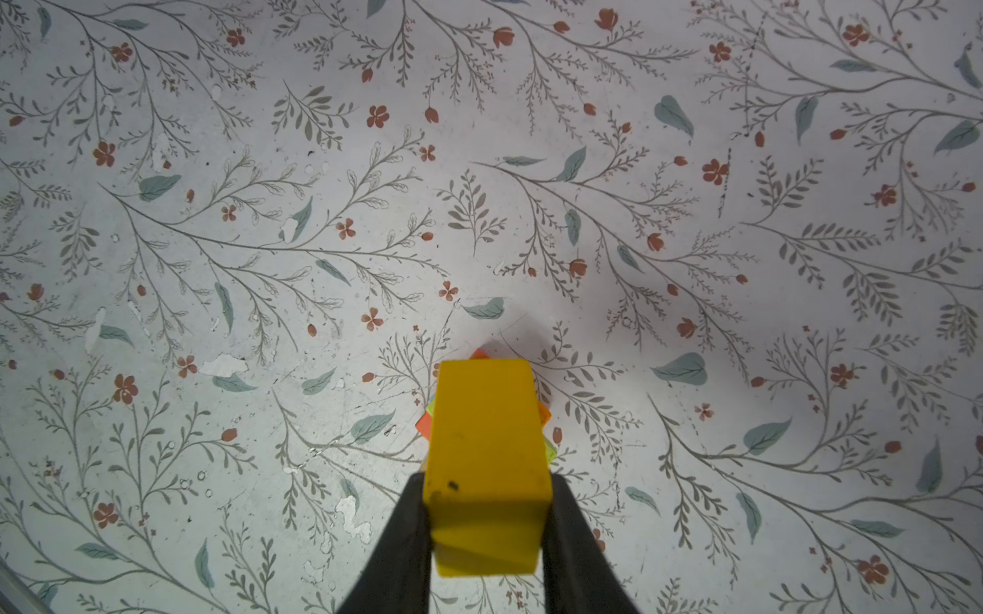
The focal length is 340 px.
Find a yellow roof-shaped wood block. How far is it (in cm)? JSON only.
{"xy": [486, 487], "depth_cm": 7.7}
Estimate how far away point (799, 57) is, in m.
0.235
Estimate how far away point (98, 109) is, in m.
0.259
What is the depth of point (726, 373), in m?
0.218
